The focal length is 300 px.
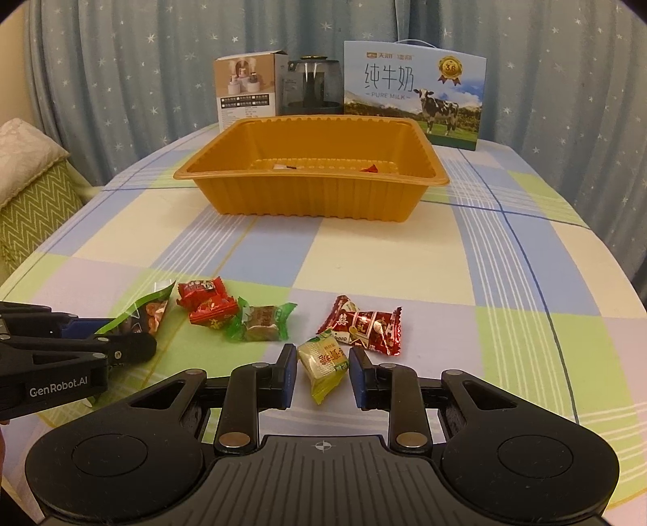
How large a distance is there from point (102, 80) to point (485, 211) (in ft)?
4.159

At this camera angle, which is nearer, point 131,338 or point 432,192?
point 131,338

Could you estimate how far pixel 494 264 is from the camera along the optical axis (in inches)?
10.08

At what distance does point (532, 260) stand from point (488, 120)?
57.3 centimetres

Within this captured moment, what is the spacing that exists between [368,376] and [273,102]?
1.979 ft

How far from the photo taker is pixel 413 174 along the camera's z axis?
0.327 meters

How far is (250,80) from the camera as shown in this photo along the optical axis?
0.507m

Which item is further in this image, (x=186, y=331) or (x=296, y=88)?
(x=296, y=88)

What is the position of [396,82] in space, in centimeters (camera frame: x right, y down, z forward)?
(13.7, -37.2, 47.0)

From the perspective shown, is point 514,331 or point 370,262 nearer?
point 514,331

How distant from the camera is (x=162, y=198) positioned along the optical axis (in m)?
0.373

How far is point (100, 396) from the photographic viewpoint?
155 mm

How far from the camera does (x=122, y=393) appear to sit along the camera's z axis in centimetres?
16.1

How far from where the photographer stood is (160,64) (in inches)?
25.97

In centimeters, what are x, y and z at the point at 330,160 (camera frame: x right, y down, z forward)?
(0.9, -17.7, 42.5)

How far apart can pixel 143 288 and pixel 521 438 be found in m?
0.282

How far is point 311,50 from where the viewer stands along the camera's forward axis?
0.657m
